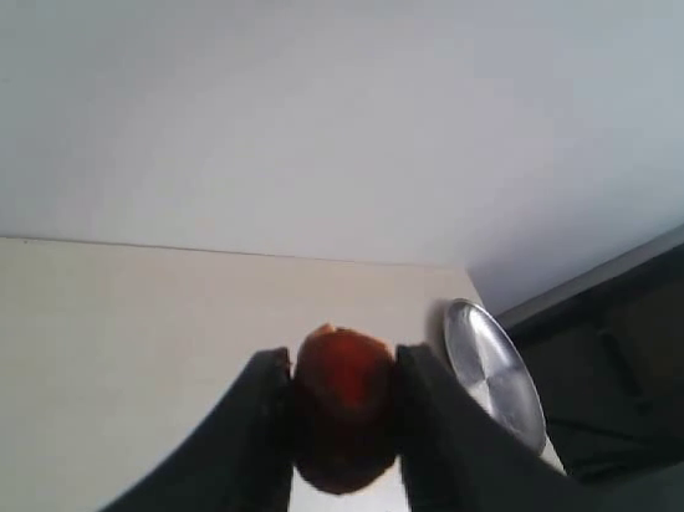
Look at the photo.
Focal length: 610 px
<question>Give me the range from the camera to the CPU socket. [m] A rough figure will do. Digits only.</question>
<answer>Not in the image.</answer>
<question>please estimate depth for the spot at 677,92
[m] A rough figure will do. Digits only.</question>
<answer>0.59</answer>
<question>Quick one: the round metal lid nearer the lens than the spot at 432,131? True or false?</question>
<answer>False.</answer>
<question>For this image, determine the depth of the spot at 667,361. [m] A rough figure will do. Digits only.</question>
<answer>3.21</answer>
